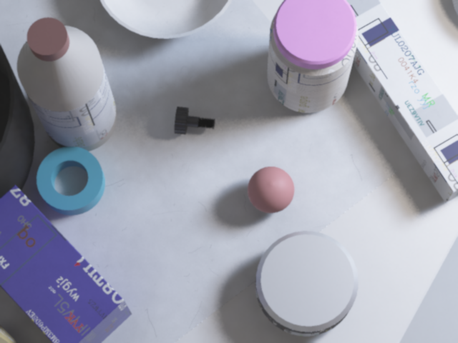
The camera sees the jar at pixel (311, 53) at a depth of 94.0 centimeters.
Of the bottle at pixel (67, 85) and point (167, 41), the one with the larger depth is point (167, 41).
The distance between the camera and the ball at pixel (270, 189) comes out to 99.4 centimeters.
